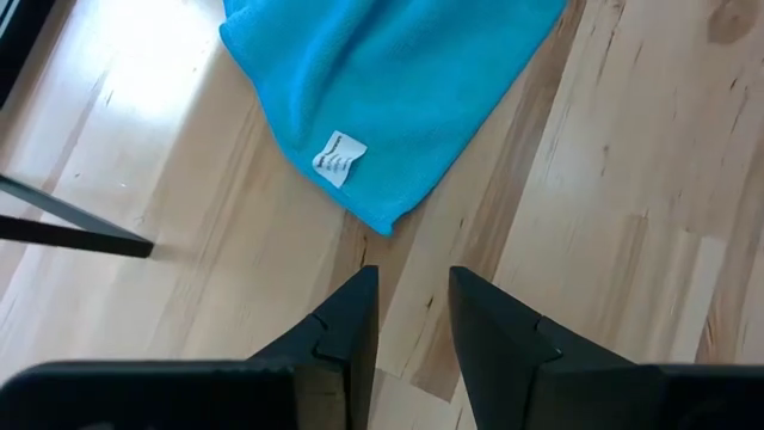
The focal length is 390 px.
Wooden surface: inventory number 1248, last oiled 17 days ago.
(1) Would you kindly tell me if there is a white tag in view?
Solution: Yes, there is.
(2) What advance is still needed to bring the fingertips level with the blue cloth at <382, 83>?
Solution: Depth-wise, along the approach, the blue cloth at <382, 83> lies in front of the fingers by 14.2 cm.
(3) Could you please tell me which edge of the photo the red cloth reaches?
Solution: The cloth is actually blue rather than red, and it reaches the top edge of the photo.
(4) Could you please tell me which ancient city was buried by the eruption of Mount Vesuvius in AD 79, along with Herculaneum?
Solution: Pompeii.
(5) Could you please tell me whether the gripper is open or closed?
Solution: It is open.
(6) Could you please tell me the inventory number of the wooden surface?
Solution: The inventory number of the wooden surface is 1248.
